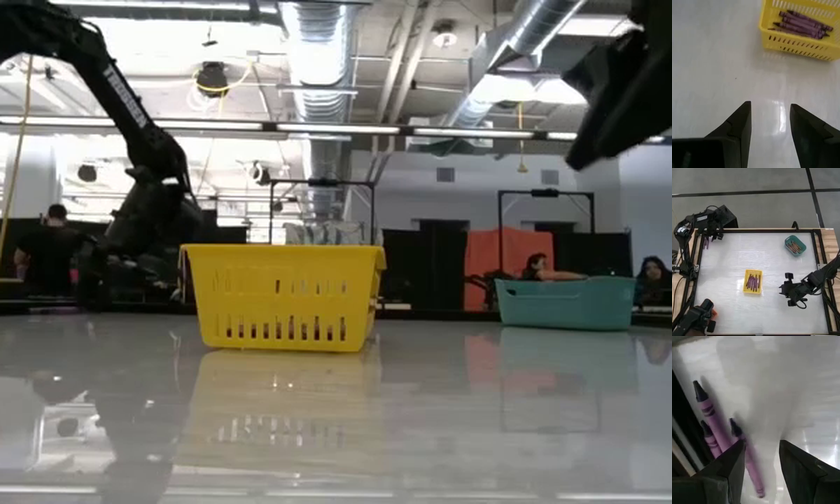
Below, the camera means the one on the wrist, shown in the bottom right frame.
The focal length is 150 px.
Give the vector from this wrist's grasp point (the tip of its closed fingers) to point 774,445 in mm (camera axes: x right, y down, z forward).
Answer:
(10, -1, 2)

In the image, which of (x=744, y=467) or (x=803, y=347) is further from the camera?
(x=744, y=467)

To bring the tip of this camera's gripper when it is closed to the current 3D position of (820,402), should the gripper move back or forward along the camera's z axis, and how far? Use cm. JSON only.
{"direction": "back", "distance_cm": 2.6}

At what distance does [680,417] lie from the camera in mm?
104

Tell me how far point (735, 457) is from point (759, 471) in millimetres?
68

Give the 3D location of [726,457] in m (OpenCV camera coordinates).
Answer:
(-0.015, 0.019, 0.077)

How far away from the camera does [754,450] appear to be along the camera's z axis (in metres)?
0.120

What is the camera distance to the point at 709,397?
9.8 cm

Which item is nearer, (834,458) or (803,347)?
(803,347)

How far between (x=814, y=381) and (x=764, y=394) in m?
0.027

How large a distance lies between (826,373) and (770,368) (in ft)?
0.090

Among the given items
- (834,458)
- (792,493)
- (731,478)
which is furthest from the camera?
(834,458)

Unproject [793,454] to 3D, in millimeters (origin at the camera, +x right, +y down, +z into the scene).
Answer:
(20, 18, 82)

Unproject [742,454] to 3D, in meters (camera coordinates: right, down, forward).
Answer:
(-0.008, 0.020, 0.088)

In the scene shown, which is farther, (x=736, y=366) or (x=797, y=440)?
(x=797, y=440)

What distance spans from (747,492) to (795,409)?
119 mm

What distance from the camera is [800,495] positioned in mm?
72

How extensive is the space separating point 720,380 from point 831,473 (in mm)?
73

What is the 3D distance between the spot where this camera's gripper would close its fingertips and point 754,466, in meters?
0.028

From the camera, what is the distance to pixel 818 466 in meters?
0.068

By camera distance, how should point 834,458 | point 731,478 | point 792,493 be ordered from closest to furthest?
point 731,478, point 792,493, point 834,458

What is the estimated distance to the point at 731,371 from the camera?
0.084m

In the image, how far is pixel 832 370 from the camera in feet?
0.243

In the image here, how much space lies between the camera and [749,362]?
3.10 inches

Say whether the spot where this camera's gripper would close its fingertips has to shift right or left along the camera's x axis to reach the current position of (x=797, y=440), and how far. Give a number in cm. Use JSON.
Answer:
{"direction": "right", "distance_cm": 2.4}

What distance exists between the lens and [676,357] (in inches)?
3.41
